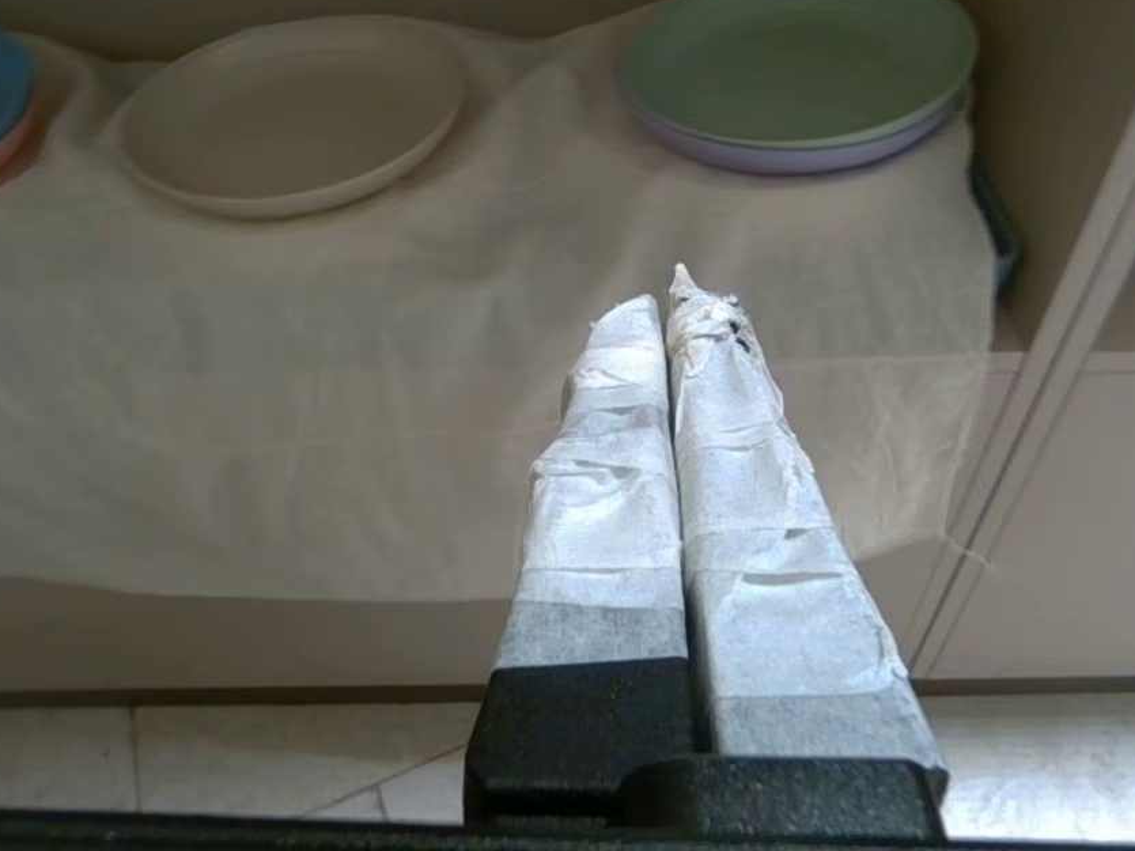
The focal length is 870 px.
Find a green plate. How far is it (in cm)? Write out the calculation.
Pixel: (797, 57)
Opposite edges: (624, 57), (975, 57)
Size in the image = 975 - 624 = 351 px
Actual size ≈ 18.9 cm
Depth = focal length * actual size / size in the image = 870 * 18.9 / 351 = 46.8 cm
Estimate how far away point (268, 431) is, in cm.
47.9
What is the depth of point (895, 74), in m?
0.47
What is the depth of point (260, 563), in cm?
54.4
